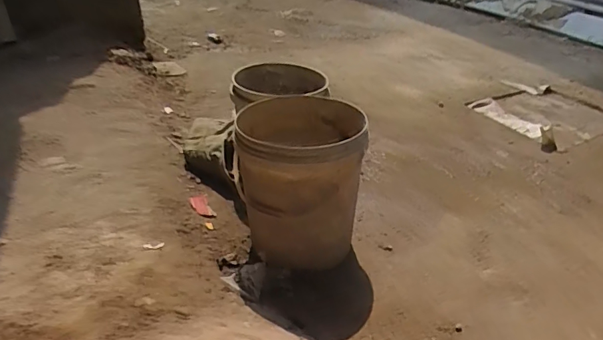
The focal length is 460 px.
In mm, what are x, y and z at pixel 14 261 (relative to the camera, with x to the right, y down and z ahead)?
(-608, 193, 984)

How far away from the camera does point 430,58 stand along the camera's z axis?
8.667ft

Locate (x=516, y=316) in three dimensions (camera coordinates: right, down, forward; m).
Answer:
(0.487, 0.331, 1.046)

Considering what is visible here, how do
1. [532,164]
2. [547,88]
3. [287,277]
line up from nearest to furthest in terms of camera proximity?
[287,277]
[532,164]
[547,88]

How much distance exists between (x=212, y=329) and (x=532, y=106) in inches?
72.75

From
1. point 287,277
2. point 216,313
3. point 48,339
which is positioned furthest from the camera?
point 287,277

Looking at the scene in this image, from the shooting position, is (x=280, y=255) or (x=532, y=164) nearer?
(x=280, y=255)

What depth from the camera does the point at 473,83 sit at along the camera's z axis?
2.356 m

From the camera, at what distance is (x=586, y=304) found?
3.463 feet

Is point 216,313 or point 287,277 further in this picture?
point 287,277

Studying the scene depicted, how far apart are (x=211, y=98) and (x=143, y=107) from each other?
1.111 feet

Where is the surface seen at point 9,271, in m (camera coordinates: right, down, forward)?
(-0.597, 0.208, 0.948)

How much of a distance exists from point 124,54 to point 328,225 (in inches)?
64.99

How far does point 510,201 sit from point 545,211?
0.331ft

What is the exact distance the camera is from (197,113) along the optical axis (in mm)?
2122

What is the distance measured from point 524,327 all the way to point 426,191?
601 mm

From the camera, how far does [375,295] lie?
114.1cm

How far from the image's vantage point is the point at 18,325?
2.705 ft

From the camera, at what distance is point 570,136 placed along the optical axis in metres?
1.874

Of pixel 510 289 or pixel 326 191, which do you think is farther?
pixel 510 289

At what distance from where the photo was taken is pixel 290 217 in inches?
41.31

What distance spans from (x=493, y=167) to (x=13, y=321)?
1501 millimetres

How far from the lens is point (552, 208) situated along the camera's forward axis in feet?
4.648
